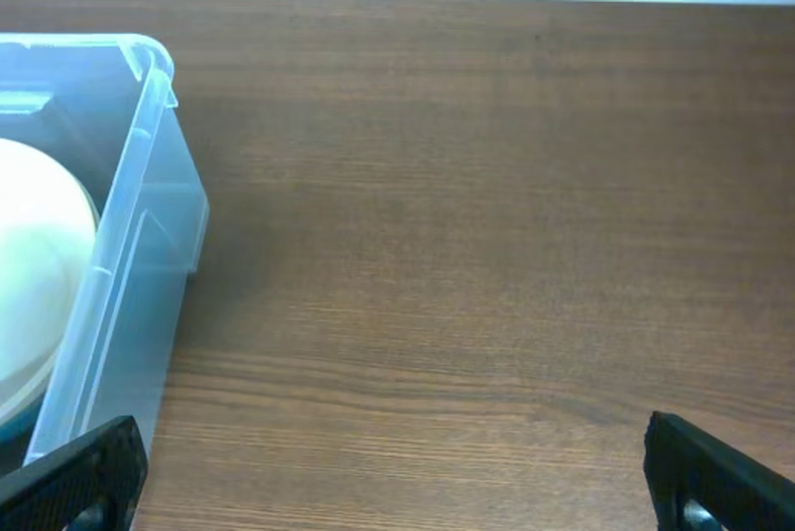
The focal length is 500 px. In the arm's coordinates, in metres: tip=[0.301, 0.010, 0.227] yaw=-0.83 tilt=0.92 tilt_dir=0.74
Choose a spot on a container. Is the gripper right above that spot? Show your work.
Container: pixel (65, 93)
Going straight down, the gripper lands at: (384, 501)
Error right in the image ≈ -0.211 m
Error up in the image ≈ 0.235 m
Image right, in the arm's axes = (cos(yaw), sin(yaw)) = (cos(-0.83), sin(-0.83)) = (0.675, -0.738)
Image up, in the arm's axes = (-sin(yaw), cos(yaw)) = (0.738, 0.675)
Move = error right × image right + error up × image up = -0.211 × (0.675, -0.738) + 0.235 × (0.738, 0.675) = (0.031, 0.314) m
Goal = tip + move = (0.301, 0.010) + (0.031, 0.314) = (0.332, 0.324) m
Length of the move = √(0.031² + 0.314²) = 0.316 m
Lined up (within 0.02 m)? 0.316 ≥ 0.02, so no
